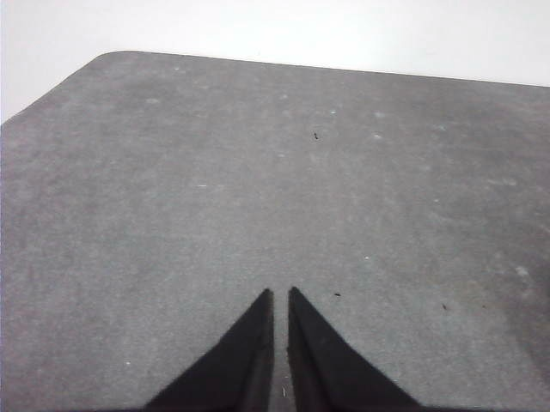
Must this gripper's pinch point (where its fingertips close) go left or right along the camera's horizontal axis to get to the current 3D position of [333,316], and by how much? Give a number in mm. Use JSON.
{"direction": "right", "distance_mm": 32}

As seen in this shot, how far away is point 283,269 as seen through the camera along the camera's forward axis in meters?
0.280

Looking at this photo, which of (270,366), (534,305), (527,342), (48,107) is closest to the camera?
(270,366)

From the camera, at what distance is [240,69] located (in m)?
0.642

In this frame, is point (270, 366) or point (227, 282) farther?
point (227, 282)

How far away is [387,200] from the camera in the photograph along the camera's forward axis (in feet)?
1.196

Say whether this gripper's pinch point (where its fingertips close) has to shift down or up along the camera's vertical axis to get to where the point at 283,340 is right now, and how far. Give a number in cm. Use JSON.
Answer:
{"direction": "down", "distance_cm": 5.0}

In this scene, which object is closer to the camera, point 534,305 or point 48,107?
point 534,305

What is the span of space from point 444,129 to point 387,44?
0.783ft

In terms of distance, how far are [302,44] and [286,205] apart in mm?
429

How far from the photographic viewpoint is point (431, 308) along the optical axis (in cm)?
26.2

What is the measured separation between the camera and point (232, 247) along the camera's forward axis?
11.56 inches

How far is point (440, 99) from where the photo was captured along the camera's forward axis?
1.990 ft

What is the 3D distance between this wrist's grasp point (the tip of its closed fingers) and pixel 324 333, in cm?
3.3

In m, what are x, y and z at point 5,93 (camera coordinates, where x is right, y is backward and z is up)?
(-0.494, -0.699, 0.202)

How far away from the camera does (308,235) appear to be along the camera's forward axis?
1.027ft

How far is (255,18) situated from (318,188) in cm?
40.8

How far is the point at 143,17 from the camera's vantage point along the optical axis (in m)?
0.643

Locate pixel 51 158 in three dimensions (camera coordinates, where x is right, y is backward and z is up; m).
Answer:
(-0.219, -0.374, 0.046)

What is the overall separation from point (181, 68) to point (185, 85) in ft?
0.257

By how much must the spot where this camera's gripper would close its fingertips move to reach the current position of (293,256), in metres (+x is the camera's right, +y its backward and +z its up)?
(0.008, -0.168, -0.008)

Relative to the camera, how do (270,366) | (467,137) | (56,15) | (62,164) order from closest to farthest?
(270,366) < (62,164) < (467,137) < (56,15)

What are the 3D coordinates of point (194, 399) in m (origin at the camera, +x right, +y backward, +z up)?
(-0.015, -0.069, -0.034)

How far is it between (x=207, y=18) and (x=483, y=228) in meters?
0.538

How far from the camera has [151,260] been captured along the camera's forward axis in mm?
276

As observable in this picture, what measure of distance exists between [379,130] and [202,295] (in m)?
0.336

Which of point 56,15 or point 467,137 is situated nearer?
point 467,137
